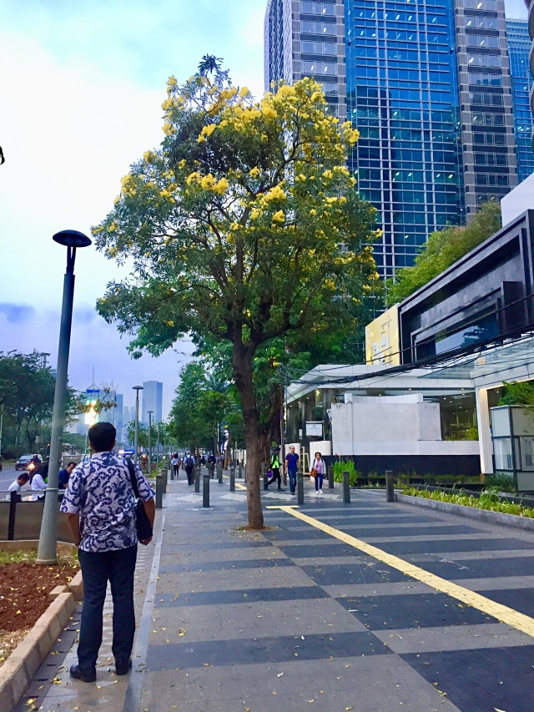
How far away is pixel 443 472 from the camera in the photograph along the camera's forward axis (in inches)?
1101

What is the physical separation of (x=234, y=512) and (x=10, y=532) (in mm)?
6636

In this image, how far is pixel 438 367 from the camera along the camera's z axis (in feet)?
75.9

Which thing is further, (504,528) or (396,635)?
(504,528)

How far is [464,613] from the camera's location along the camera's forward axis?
640 cm

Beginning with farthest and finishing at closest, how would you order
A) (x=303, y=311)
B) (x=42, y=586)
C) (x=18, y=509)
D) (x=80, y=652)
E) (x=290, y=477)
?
(x=290, y=477)
(x=303, y=311)
(x=18, y=509)
(x=42, y=586)
(x=80, y=652)

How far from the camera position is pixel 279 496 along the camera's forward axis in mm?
22234

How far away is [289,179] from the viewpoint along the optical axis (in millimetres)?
14133

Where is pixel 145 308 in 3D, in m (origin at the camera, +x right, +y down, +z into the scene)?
(-2.57, -1.01, 13.48)

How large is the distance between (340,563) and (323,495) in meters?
13.2

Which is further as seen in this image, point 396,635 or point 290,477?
point 290,477

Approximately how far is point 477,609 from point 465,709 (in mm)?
2569

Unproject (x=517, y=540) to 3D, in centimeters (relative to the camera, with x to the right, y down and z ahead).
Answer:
(448, 329, 1138)

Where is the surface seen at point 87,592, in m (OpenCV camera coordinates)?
(-1.35, 1.77, 4.79)

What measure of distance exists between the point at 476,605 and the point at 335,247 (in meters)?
8.08

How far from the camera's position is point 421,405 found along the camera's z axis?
29.0 metres

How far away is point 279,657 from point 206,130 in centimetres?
1044

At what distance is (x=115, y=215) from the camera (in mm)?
13180

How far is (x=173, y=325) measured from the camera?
13859mm

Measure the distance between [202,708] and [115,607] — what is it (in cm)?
104

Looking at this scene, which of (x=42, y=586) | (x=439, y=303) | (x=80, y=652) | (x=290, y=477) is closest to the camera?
(x=80, y=652)

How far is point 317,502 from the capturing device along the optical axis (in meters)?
19.4

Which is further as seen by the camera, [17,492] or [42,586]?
[17,492]
